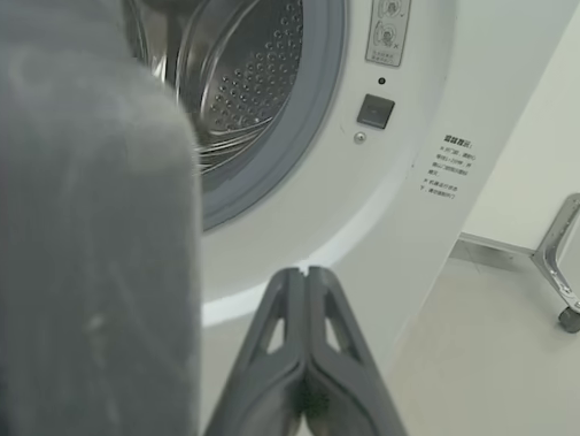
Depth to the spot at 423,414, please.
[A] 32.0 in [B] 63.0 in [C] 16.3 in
[A]
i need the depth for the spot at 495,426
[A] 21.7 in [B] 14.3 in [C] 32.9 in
[C]
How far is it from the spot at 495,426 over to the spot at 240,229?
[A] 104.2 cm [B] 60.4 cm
[B]
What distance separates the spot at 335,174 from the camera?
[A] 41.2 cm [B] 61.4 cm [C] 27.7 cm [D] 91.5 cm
[A]
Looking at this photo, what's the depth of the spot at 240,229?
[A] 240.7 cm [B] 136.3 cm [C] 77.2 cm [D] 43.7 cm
[D]
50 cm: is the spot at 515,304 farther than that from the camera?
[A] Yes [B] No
[A]
